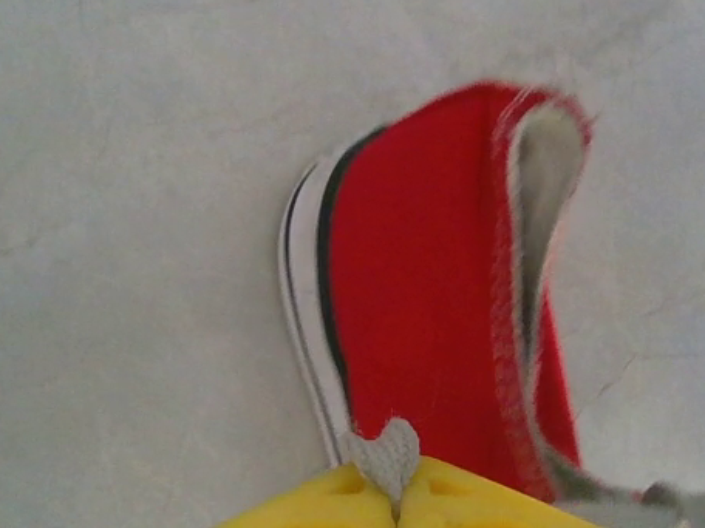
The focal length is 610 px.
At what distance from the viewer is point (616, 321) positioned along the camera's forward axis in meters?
0.225

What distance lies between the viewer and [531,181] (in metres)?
0.114

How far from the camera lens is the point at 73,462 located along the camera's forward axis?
5.13 inches

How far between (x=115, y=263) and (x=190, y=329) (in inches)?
0.89

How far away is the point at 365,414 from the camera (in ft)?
0.434

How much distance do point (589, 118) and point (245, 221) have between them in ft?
0.485

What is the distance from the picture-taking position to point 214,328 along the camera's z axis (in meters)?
0.148

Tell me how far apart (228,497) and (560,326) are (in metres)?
0.125

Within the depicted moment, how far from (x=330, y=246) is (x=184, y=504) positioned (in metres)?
0.068

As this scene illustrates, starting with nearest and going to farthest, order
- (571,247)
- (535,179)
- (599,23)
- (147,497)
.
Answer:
1. (535,179)
2. (147,497)
3. (571,247)
4. (599,23)

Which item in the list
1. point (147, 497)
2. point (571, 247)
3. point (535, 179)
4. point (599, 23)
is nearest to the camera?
point (535, 179)

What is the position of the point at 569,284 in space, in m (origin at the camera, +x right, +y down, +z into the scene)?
(0.078, 0.008, 0.214)

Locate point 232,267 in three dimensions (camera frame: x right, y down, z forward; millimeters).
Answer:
(-29, 1, 152)

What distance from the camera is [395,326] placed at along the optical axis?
0.413ft

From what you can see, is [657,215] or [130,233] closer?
[130,233]

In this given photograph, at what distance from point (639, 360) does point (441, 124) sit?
15.7 cm

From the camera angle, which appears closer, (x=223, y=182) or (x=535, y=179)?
(x=535, y=179)

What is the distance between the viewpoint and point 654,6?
26.2cm

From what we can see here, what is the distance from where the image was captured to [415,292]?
0.405 ft

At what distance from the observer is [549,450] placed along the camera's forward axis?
4.77 inches

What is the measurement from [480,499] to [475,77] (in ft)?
0.516

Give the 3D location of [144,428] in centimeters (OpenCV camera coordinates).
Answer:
(-4.6, 3.7, 13.8)

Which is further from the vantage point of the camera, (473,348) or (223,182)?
(223,182)
